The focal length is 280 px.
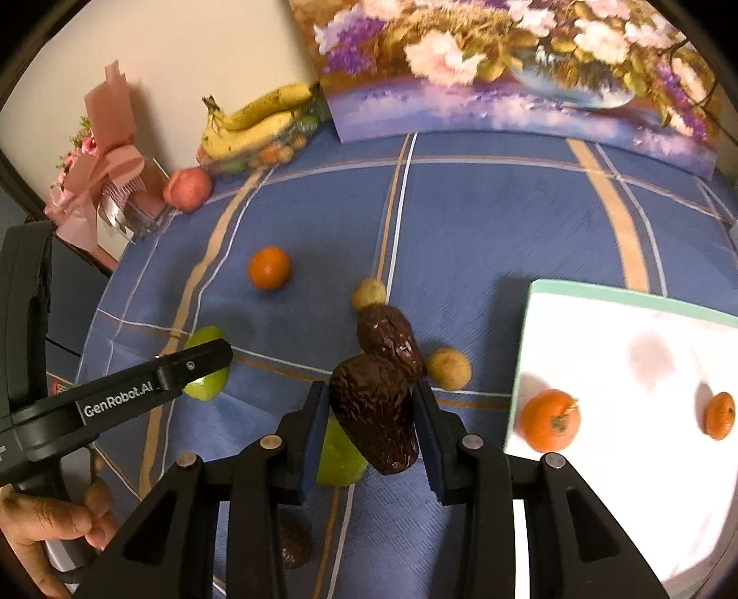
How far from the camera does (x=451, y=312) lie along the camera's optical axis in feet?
0.61

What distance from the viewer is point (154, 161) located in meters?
0.37

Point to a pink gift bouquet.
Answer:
[106, 171]

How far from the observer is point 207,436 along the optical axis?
0.659 ft

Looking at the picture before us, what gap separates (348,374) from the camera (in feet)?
0.38

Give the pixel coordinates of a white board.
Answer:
(646,360)

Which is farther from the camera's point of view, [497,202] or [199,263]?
[199,263]

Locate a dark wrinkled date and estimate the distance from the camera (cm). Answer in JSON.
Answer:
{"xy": [374, 415], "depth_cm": 10.7}

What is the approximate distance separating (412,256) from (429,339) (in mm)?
68

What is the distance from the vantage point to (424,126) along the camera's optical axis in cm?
28.1

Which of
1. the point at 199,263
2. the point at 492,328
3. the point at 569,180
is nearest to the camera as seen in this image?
the point at 492,328

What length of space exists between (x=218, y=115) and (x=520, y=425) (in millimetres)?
547

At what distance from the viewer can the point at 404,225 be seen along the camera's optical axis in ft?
0.75

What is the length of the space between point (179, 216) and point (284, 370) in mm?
402

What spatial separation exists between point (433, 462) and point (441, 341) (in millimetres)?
112

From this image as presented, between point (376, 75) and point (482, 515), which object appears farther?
point (376, 75)

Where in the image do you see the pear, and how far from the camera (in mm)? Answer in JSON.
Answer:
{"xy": [203, 387], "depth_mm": 162}

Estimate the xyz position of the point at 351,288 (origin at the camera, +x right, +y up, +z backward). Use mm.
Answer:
(-12, 21, -218)

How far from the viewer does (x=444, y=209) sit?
222 millimetres

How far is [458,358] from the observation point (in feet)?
0.50

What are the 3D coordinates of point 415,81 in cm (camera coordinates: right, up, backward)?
(5.4, 26.6, -23.5)
